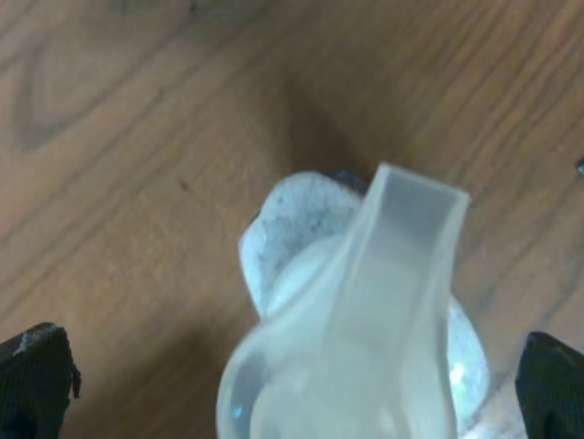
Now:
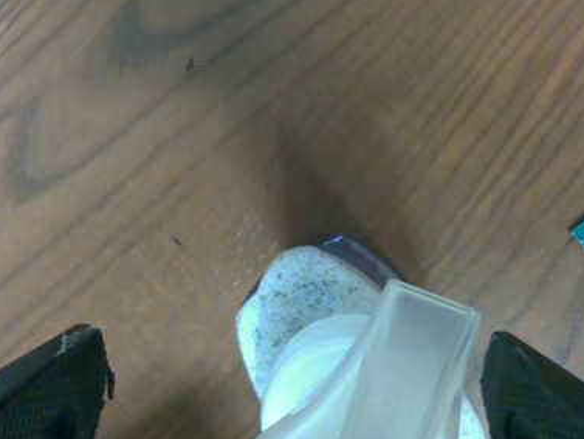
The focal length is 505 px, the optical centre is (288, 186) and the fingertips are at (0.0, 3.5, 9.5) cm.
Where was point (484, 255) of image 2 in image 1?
[490, 193]
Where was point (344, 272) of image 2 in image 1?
[344, 195]
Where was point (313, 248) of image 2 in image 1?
[314, 173]
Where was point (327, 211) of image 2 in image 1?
[331, 150]
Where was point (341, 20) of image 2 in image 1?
out of view
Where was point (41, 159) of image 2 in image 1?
[47, 106]
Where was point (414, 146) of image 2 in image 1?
[420, 85]
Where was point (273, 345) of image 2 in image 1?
[275, 267]
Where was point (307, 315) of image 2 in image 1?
[308, 237]
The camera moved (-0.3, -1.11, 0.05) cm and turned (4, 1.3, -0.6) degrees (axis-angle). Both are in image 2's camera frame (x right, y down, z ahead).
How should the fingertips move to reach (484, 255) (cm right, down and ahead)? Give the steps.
In image 1: (490, 193)
Lens distortion: small
Without the rotation = (490, 193) rotated by (-4, -1.3, 0.6) degrees = (477, 230)
Parallax in y = 230 - 255 = -25 px
Pixels from centre = 230 - 186 = 44 px
Depth = (focal length × move down - pixels from centre × move ahead) / parallax = (505 × (-1.11) - 44 × 0.05) / (-25) = (-560.55 - 2.2) / (-25) = -562.75 / (-25) = 22.5 cm
Right of the camera = (x - centre x) × depth / focal length = (484 - 288) × 22.5 / 505 = 8.7 cm
Down from the camera = (y - centre y) × depth / focal length = (255 - 186) × 22.5 / 505 = 3.1 cm
Offset = (right, down, depth) - fingertips = (8.7, 3.1, 22.5) - (0.0, 3.5, 9.5) = (8.7, -0.4, 13.0) cm
Between the fingers? no
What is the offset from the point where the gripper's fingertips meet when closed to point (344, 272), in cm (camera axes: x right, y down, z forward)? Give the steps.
In image 1: (344, 195)
Lens distortion: small
Without the rotation = (344, 195) rotated by (-4, -1.3, 0.6) degrees = (332, 231)
Parallax in y = 231 - 272 = -41 px
Pixels from centre = 231 - 186 = 45 px
Depth = (focal length × move down - pixels from centre × move ahead) / parallax = (505 × (-1.11) - 45 × 0.05) / (-41) = (-560.55 - 2.25) / (-41) = -562.8 / (-41) = 13.7 cm
Right of the camera = (x - centre x) × depth / focal length = (344 - 288) × 13.7 / 505 = 1.5 cm
Down from the camera = (y - centre y) × depth / focal length = (272 - 186) × 13.7 / 505 = 2.3 cm
Offset = (right, down, depth) - fingertips = (1.5, 2.3, 13.7) - (0.0, 3.5, 9.5) = (1.5, -1.2, 4.2) cm
Between the fingers? no
